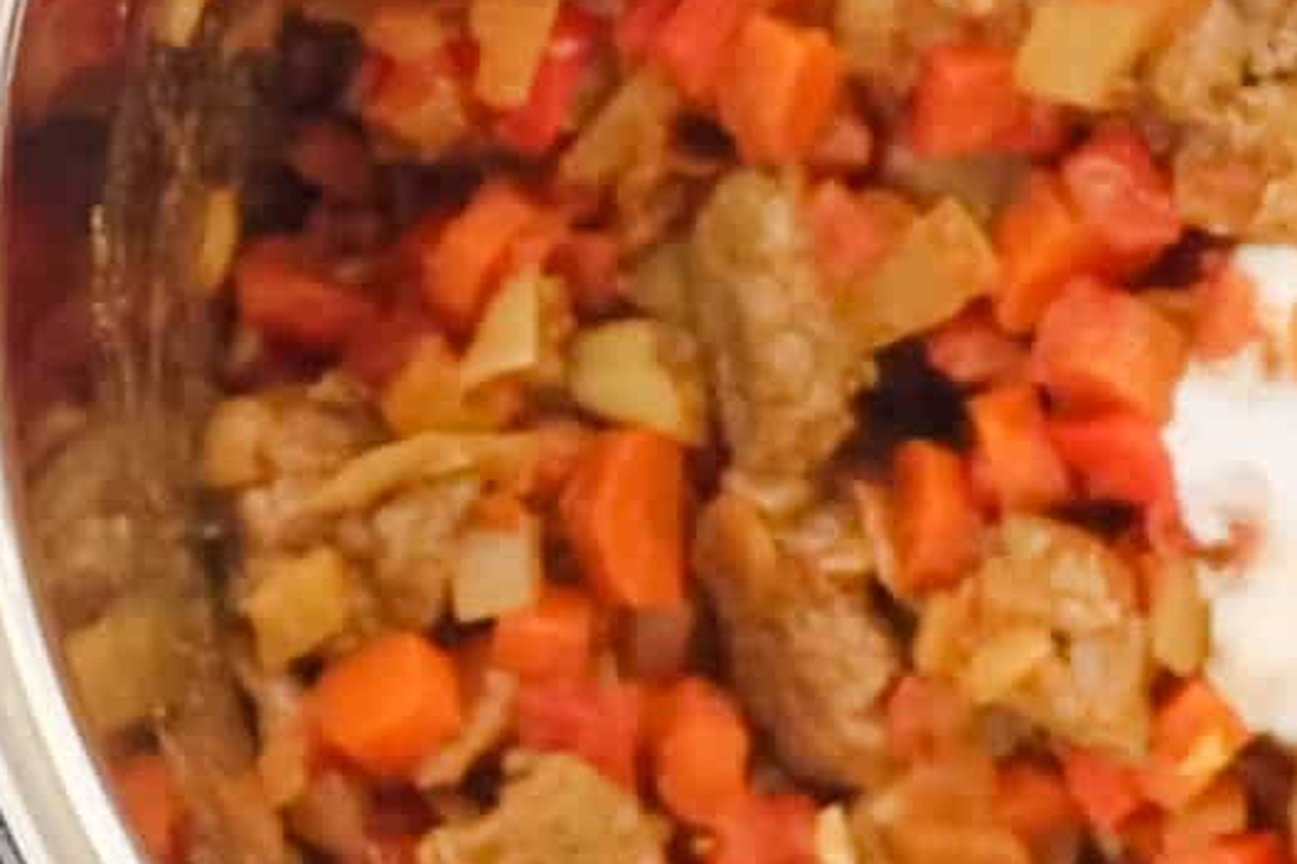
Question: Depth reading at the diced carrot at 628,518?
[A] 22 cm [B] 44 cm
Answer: B

